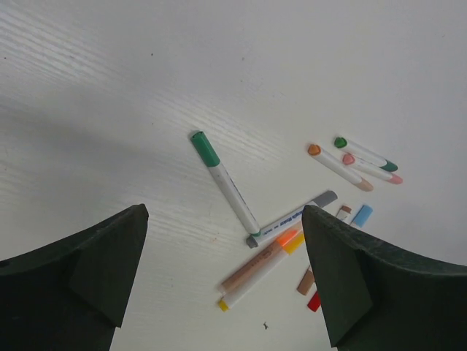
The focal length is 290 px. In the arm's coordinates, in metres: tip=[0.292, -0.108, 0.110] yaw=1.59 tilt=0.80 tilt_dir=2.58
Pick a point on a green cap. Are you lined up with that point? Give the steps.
Green cap: pixel (200, 140)
Where the gripper would land, going straight down: (167, 173)
Gap right in the picture ≈ 0.027 m
Gap up in the picture ≈ 0.026 m
Picture right, in the arm's axes = (cos(yaw), sin(yaw)) = (cos(1.59), sin(1.59)) = (-0.019, 1.000)
Picture up, in the arm's axes = (-sin(yaw), cos(yaw)) = (-1.000, -0.019)
Move = gap right × picture right + gap up × picture up = 0.027 × (-0.019, 1.000) + 0.026 × (-1.000, -0.019) = (-0.027, 0.027) m
Goal = tip + move = (0.292, -0.108) + (-0.027, 0.027) = (0.265, -0.081) m
Distance to move = √((-0.027)² + 0.027²) = 0.038 m
Lined up (within 0.02 m)? 0.038 ≥ 0.02, so no
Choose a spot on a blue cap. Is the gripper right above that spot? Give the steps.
Blue cap: pixel (365, 211)
Where the gripper would land, going straight down: (167, 173)
Gap right in the picture ≈ 0.258 m
Gap up in the picture ≈ -0.083 m
Picture right, in the arm's axes = (cos(yaw), sin(yaw)) = (cos(1.59), sin(1.59)) = (-0.019, 1.000)
Picture up, in the arm's axes = (-sin(yaw), cos(yaw)) = (-1.000, -0.019)
Move = gap right × picture right + gap up × picture up = 0.258 × (-0.019, 1.000) + (-0.083) × (-1.000, -0.019) = (0.078, 0.260) m
Goal = tip + move = (0.292, -0.108) + (0.078, 0.260) = (0.370, 0.152) m
Distance to move = √(0.078² + 0.260²) = 0.271 m
Lined up (within 0.02 m)? 0.271 ≥ 0.02, so no
